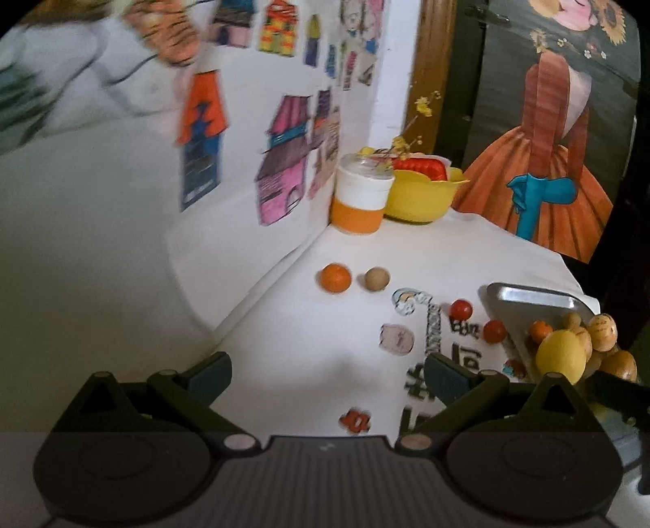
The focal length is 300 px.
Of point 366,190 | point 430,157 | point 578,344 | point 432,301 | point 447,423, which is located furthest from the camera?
point 430,157

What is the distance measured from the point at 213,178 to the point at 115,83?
0.304 ft

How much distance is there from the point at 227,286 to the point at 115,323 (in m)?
0.084

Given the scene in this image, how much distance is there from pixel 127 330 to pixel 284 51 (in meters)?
0.210

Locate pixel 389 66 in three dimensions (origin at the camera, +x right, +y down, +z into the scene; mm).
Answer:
(135, -467, 523)

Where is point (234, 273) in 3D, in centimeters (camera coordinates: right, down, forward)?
(-6.6, -0.6, 20.8)

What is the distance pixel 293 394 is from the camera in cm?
20.3

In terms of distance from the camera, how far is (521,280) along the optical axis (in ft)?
1.334

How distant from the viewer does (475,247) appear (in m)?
0.480

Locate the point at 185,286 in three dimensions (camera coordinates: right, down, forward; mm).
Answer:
(-84, 2, 164)

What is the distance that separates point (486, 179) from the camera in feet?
2.534

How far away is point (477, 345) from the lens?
273 mm

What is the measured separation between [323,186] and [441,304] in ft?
0.649

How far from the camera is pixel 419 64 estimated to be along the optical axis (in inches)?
19.64

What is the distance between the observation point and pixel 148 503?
0.034m

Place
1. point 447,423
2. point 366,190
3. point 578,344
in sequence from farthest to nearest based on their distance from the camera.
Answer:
point 366,190
point 578,344
point 447,423

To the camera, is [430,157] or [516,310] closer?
[516,310]

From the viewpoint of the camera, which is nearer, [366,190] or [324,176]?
[324,176]

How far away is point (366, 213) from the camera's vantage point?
1.383 ft

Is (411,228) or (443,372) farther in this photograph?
(411,228)

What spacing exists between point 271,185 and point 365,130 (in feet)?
1.341

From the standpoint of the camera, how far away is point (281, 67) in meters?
0.177

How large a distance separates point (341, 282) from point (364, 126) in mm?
380
